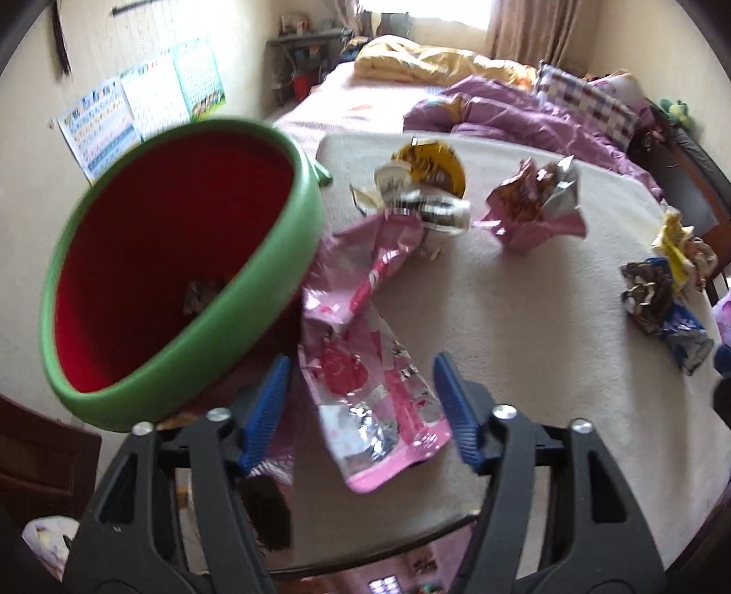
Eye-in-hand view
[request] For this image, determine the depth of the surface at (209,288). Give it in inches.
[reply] 10.3 inches
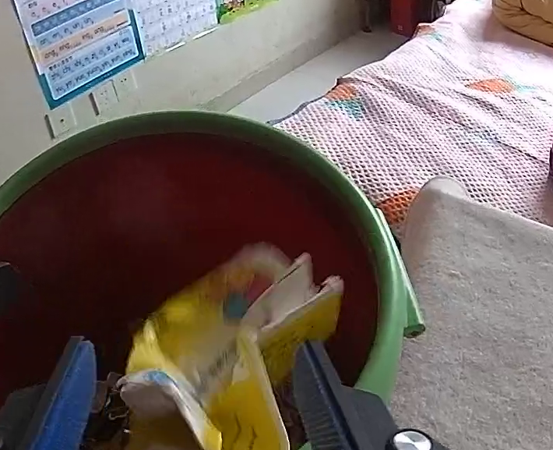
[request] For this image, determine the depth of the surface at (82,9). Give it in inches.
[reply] 48.6 inches
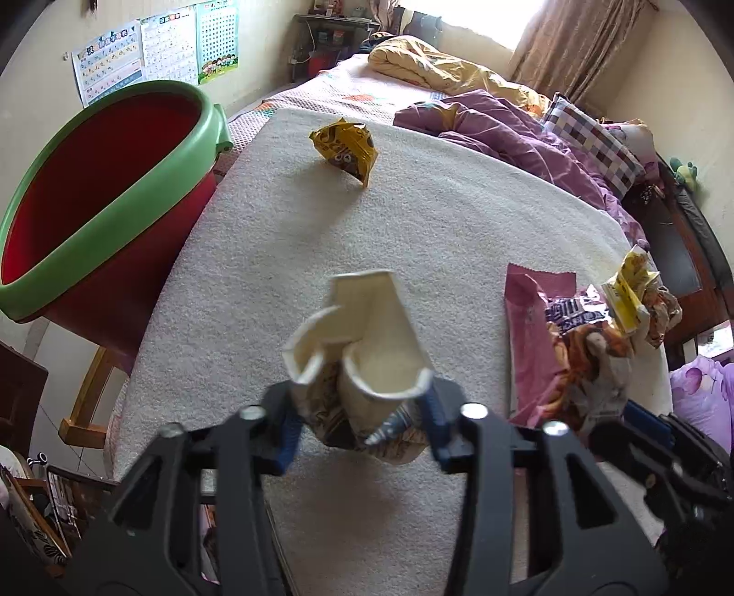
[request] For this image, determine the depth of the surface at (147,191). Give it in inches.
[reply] 3.8 inches
